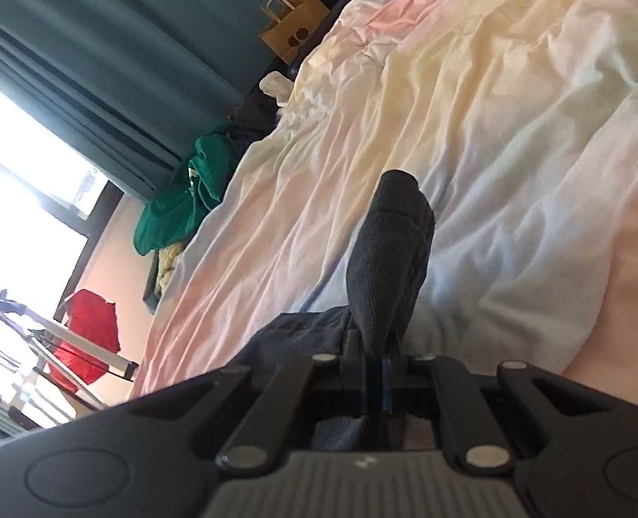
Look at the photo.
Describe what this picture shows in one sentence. A black gripper holds a dark grey piece of fabric over a rumpled pastel bedcover, with blue-grey curtains, a bright window and a few coloured cloth items in the background.
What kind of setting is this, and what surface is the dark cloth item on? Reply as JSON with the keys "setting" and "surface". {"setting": "bedroom", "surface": "bed with a pastel cover"}
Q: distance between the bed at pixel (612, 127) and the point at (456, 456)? Estimated: 20.1 cm.
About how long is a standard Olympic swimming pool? An Olympic swimming pool is 50 metres long.
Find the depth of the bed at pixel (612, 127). It's 17.1 cm away.
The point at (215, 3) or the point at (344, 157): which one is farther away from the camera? The point at (215, 3) is further.
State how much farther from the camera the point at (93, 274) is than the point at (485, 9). 139.2 cm more distance.
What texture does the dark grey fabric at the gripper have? Fine ribbed knit
